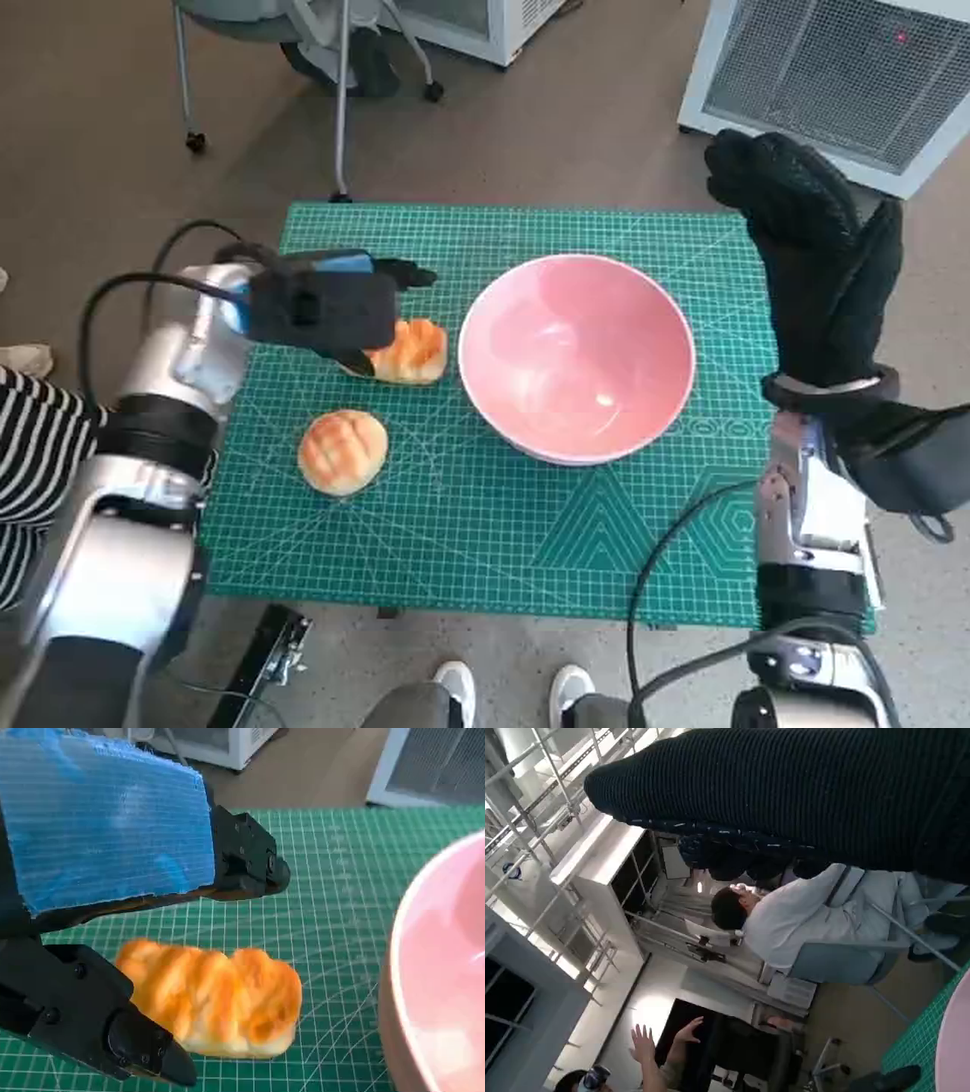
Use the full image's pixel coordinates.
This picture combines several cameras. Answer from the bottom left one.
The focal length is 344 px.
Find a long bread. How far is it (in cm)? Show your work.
Position in the image: (212, 1000)
Endpoints: (202, 1055), (211, 949)
Apparent size = √((211 − 202)² + (1055 − 949)²) = 106 px
True size ≈ 6.0 cm
Depth = focal length × true size / apparent size = 344 × 6.0 / 106 = 19.5 cm
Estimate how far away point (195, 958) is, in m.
0.197
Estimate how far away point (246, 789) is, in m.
1.300
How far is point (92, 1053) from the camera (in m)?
0.083
